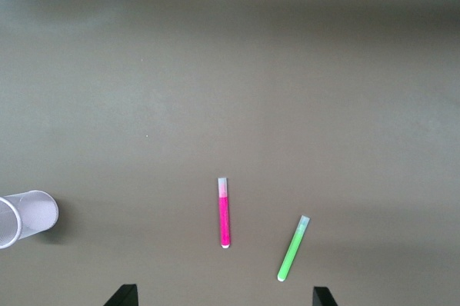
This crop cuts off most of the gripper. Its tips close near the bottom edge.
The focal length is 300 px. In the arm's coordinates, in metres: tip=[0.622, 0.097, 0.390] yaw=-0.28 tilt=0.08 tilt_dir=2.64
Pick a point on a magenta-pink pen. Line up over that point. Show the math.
Magenta-pink pen: pixel (223, 181)
Going straight down, the gripper lands at: (256, 196)
Error right in the picture: about -0.060 m
Error up in the picture: about 0.031 m
Picture right, in the arm's axes = (cos(yaw), sin(yaw)) = (cos(-0.28), sin(-0.28)) = (0.961, -0.276)
Picture up, in the arm's axes = (-sin(yaw), cos(yaw)) = (0.276, 0.961)
Move = error right * picture right + error up * picture up = -0.060 * (0.961, -0.276) + 0.031 * (0.276, 0.961) = (-0.049, 0.046) m
New position = tip + move = (0.622, 0.097) + (-0.049, 0.046) = (0.573, 0.143) m
Length of the move = sqrt((-0.049)^2 + 0.046^2) = 0.067 m
Already lined up (within 0.02 m)? 0.067 >= 0.02, so no
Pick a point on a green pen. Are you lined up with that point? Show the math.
Green pen: pixel (303, 223)
Going straight down, the gripper lands at: (256, 196)
Error right in the picture: about 0.086 m
Error up in the picture: about -0.049 m
Picture right, in the arm's axes = (cos(yaw), sin(yaw)) = (cos(-0.28), sin(-0.28)) = (0.961, -0.276)
Picture up, in the arm's axes = (-sin(yaw), cos(yaw)) = (0.276, 0.961)
Move = error right * picture right + error up * picture up = 0.086 * (0.961, -0.276) + (-0.049) * (0.276, 0.961) = (0.069, -0.071) m
New position = tip + move = (0.622, 0.097) + (0.069, -0.071) = (0.691, 0.026) m
Length of the move = sqrt(0.069^2 + (-0.071)^2) = 0.099 m
Lined up (within 0.02 m)? 0.099 >= 0.02, so no
